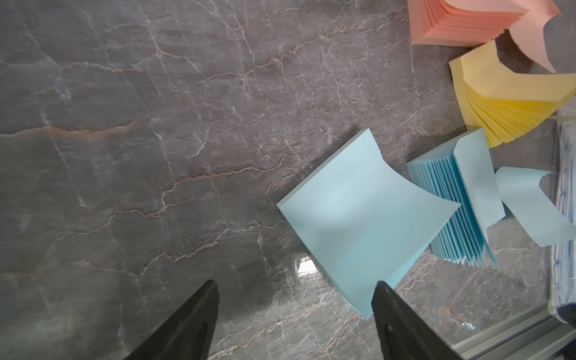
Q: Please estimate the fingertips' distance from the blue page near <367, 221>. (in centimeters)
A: 6.1 cm.
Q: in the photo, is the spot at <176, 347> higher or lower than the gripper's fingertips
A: Lower.
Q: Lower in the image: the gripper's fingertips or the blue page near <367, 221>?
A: The gripper's fingertips.
